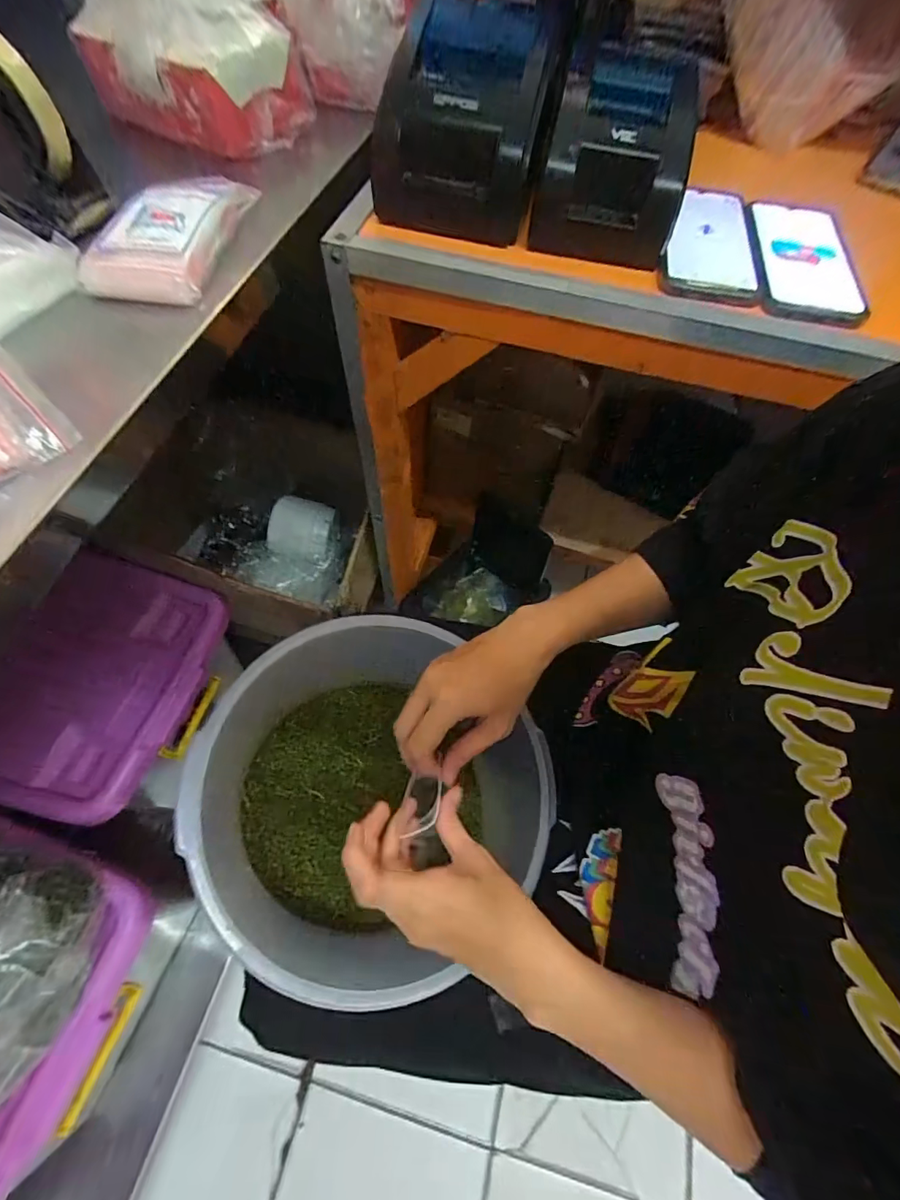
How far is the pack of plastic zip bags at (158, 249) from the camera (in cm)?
36.5
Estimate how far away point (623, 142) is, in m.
0.34
